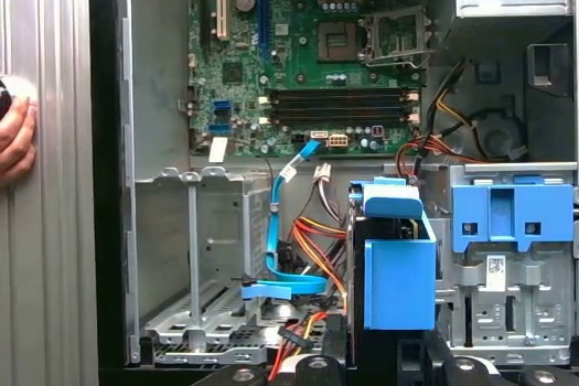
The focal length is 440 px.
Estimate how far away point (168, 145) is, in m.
0.416
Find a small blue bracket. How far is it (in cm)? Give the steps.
Pixel: (523, 212)
Edge pixels: (453, 214), (572, 214)
Span in the image = 572 - 453 = 119 px
Actual span ≈ 8.0 cm
Distance = focal length * actual span / span in the image = 440 * 8.0 / 119 = 29.6 cm
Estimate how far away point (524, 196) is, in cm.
29.5
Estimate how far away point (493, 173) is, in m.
0.303
